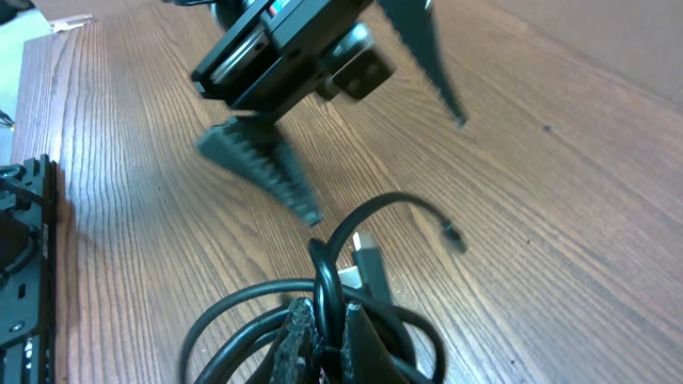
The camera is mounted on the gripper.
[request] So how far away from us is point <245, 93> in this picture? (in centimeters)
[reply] 20.0 centimeters
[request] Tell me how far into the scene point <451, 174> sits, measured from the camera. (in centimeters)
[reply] 39.8 centimeters
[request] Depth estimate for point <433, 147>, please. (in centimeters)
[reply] 42.5 centimeters
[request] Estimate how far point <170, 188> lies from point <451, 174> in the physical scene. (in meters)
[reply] 0.335 meters
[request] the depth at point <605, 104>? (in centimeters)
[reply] 45.0 centimeters
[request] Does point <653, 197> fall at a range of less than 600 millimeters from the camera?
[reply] Yes
